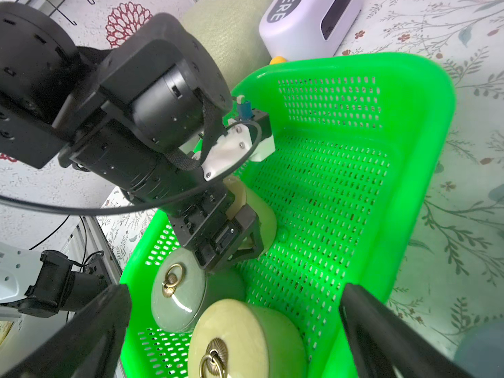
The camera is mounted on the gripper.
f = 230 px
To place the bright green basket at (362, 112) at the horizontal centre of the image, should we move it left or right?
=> left
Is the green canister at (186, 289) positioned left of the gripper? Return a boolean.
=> true
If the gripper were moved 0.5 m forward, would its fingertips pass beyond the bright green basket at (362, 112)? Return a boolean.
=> true
